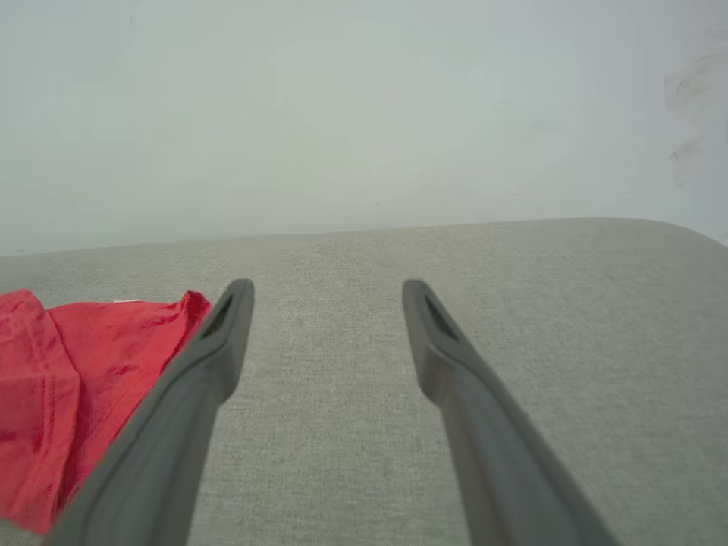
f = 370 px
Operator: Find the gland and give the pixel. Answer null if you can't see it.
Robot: null
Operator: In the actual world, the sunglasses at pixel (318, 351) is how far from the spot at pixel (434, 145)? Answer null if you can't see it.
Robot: null
